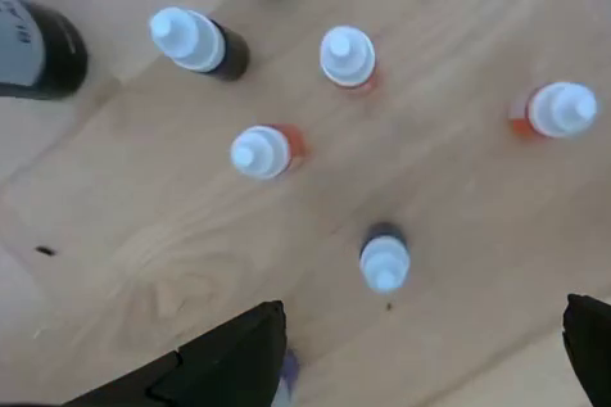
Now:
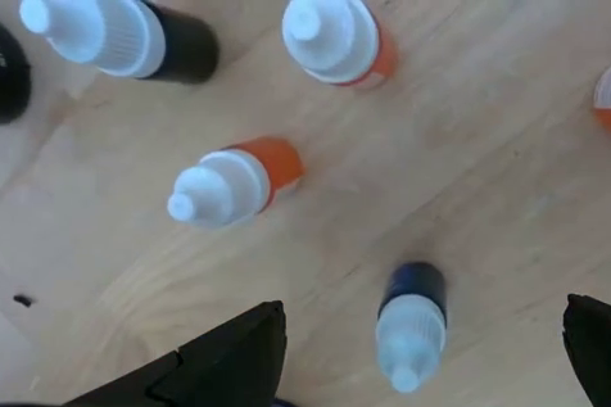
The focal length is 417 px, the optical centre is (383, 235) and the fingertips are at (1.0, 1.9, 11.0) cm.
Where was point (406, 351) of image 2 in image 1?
[387, 266]
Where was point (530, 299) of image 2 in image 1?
[466, 250]
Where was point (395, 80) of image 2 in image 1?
[378, 90]
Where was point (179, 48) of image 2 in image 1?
[231, 54]
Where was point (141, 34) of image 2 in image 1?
[213, 42]
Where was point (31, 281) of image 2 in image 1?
[55, 235]
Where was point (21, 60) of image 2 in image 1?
[83, 50]
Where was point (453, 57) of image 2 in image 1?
[419, 77]
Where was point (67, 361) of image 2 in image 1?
[77, 308]
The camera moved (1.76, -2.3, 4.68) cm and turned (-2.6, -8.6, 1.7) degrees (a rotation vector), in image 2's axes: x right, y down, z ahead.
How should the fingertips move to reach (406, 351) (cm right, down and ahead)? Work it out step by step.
Match in image 1: (387, 266)
Lens distortion: small
Corrected for the turn = (387, 266) rotated by (2.6, 8.6, -1.7) degrees = (451, 246)
Disparity in y = 246 - 351 = -105 px
Pixels from centre = 246 - 235 = 11 px
Depth = (focal length * move down - pixels from centre * move ahead) / disparity = (417 * (-2.3) - 11 * 4.68) / (-105) = (-959.1 - 51.48) / (-105) = -1010.58 / (-105) = 9.6 cm
Right of the camera = (x - centre x) * depth / focal length = (406 - 383) * 9.6 / 417 = 0.5 cm
Down from the camera = (y - centre y) * depth / focal length = (351 - 235) * 9.6 / 417 = 2.7 cm
Offset = (right, down, depth) - fingertips = (0.5, 2.7, 9.6) - (1.0, 1.9, 11.0) = (-0.5, 0.8, -1.4) cm
Is that point where the fingertips would close? yes
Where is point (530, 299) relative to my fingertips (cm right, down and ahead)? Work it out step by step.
Match in image 1: (466, 250)
Lens distortion: small
Corrected for the turn = (466, 250) rotated by (2.6, 8.6, -1.7) degrees = (534, 228)
Disparity in y = 228 - 299 = -71 px
Pixels from centre = 228 - 235 = -7 px
Depth = (focal length * move down - pixels from centre * move ahead) / disparity = (417 * (-2.3) - (-7) * 4.68) / (-71) = (-959.1 - (-32.76)) / (-71) = -926.34 / (-71) = 13.0 cm
Right of the camera = (x - centre x) * depth / focal length = (530 - 383) * 13.0 / 417 = 4.6 cm
Down from the camera = (y - centre y) * depth / focal length = (299 - 235) * 13.0 / 417 = 2.0 cm
Offset = (right, down, depth) - fingertips = (4.6, 2.0, 13.0) - (1.0, 1.9, 11.0) = (3.6, 0.1, 2.0) cm
Is that point where the fingertips would close? no
